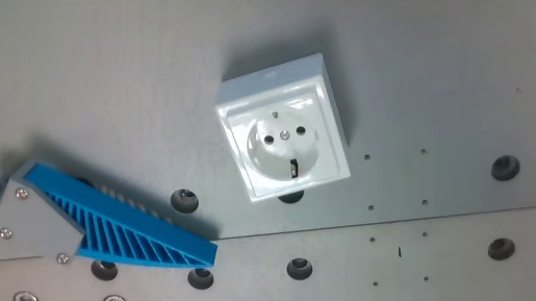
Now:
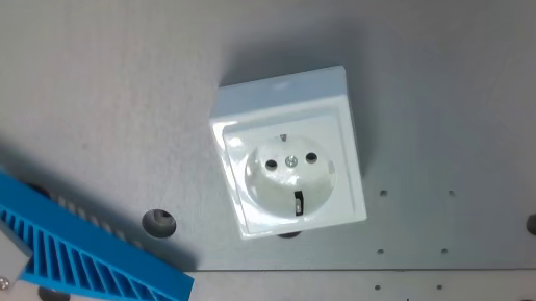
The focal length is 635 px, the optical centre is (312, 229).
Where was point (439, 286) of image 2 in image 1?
[424, 234]
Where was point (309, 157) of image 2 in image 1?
[299, 130]
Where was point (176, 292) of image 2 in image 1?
[203, 255]
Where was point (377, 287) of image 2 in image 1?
[372, 240]
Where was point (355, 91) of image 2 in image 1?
[334, 74]
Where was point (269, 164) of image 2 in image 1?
[267, 139]
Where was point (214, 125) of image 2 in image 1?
[219, 111]
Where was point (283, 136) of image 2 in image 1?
[275, 114]
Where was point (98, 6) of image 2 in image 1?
[119, 26]
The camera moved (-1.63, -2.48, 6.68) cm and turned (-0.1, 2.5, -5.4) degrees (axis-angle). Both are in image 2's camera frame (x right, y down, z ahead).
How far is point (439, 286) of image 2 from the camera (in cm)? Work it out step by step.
Match in image 1: (424, 234)
Lens distortion: small
Without the rotation = (424, 234) rotated by (0.1, -2.5, 5.4) degrees = (395, 242)
Disparity in x = 395 - 439 = -44 px
Pixels from centre = 395 - 312 = 83 px
Depth = (focal length * move right - pixels from centre * move ahead) / disparity = (635 * (-1.63) - 83 * 6.68) / (-44) = (-1035.05 - 554.44) / (-44) = -1589.49 / (-44) = 36.1 cm
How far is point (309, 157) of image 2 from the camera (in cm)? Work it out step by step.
Match in image 1: (299, 130)
Lens distortion: small
Without the rotation = (299, 130) rotated by (0.1, -2.5, 5.4) degrees = (281, 127)
Disparity in y = 127 - 157 = -30 px
Pixels from centre = 127 - 229 = -102 px
Depth = (focal length * move down - pixels from centre * move ahead) / disparity = (635 * (-2.48) - (-102) * 6.68) / (-30) = (-1574.8 - (-681.36)) / (-30) = -893.44 / (-30) = 29.8 cm
